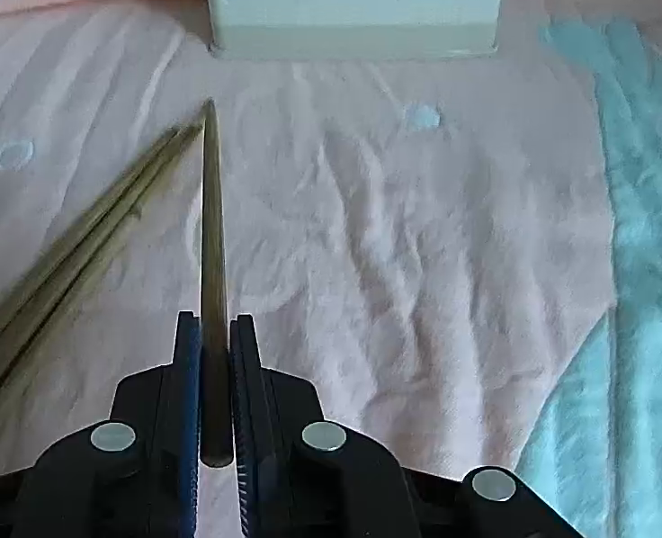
**Question:** What's the camera depth reading for point 368,506? Roughly is fine. Say it as you would aloud.
**Answer:** Seven centimetres

**Question:** Which has the larger distance to the camera, point 75,77 or point 504,309?
**Answer:** Point 75,77

**Question:** At what distance from the camera does point 109,312 appear? Roughly is fine. Say it as you would aloud.
**Answer:** Twenty-one centimetres

**Question:** What distance is point 82,152 from the camera at? Roughly is fine. Say it as you would aloud.
**Answer:** Twenty-seven centimetres

**Question:** Would point 366,302 be more than 10 centimetres from the camera in this shot? Return a boolean.
**Answer:** True

**Question:** Quick one: depth of point 138,125? Roughly is fine. Say it as you would aloud.
**Answer:** Twenty-eight centimetres

